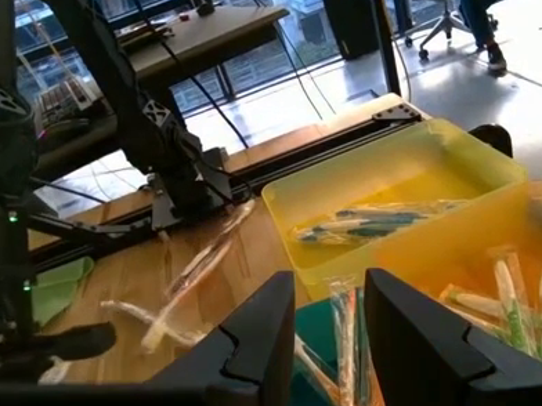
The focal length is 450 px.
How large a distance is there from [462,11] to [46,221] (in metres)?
3.112

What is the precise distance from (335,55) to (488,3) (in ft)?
3.889

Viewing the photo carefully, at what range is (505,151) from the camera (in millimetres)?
571

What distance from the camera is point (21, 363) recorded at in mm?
353

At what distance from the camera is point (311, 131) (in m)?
0.790

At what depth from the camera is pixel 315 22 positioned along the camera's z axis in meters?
3.536

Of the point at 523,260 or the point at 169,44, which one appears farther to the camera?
the point at 169,44

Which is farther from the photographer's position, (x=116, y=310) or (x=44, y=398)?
(x=116, y=310)

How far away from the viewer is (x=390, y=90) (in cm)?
265.4

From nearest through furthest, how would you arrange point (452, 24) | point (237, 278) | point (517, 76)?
point (237, 278) < point (517, 76) < point (452, 24)

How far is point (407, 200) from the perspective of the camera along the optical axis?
1.841 feet

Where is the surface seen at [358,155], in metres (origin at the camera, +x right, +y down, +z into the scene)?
(0.116, -0.063, 0.588)

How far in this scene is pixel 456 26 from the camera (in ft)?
10.716

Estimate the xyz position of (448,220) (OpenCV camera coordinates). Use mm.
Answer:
(168, 16, 414)

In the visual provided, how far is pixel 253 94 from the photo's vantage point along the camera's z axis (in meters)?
3.641

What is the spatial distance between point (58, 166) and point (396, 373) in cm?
102.2

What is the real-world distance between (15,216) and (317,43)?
11.532 ft

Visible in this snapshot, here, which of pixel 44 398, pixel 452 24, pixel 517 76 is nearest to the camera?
pixel 44 398

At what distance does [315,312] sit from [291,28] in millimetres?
3505

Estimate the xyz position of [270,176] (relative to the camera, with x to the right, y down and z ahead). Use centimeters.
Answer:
(0.0, -4.2, 71.2)

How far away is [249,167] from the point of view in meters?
0.753

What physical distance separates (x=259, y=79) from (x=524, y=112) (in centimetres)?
202.7
